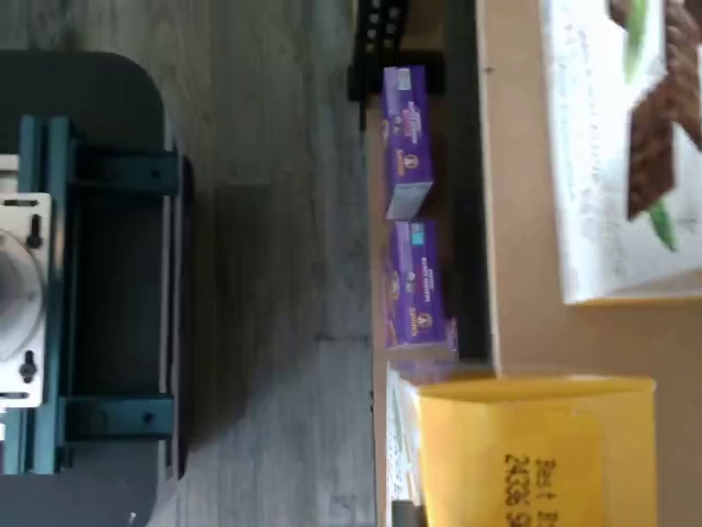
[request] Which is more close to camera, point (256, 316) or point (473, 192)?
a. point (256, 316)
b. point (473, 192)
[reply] b
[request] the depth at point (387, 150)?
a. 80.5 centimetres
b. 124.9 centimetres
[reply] a
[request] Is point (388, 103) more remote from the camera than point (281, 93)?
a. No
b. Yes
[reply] a
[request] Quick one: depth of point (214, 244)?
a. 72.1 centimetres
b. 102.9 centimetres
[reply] b
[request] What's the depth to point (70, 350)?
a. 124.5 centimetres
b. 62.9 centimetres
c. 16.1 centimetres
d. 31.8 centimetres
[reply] b
